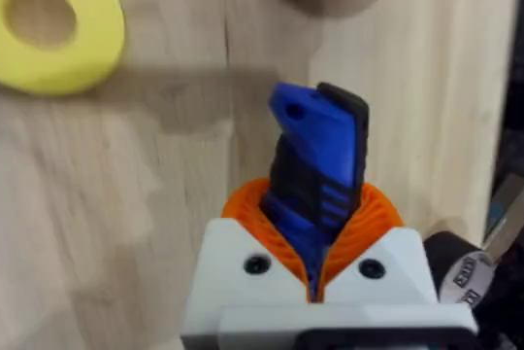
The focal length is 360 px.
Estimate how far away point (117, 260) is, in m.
0.282
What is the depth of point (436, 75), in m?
0.370
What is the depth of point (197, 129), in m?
0.280
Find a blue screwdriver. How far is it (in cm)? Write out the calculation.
Pixel: (312, 165)
Endpoints: (268, 188), (360, 195)
Apparent span = √((360 − 268)² + (195 − 188)²) = 92 px
Real span ≈ 4.2 cm
Depth = focal length × real span / apparent span = 360 × 4.2 / 92 = 16.4 cm
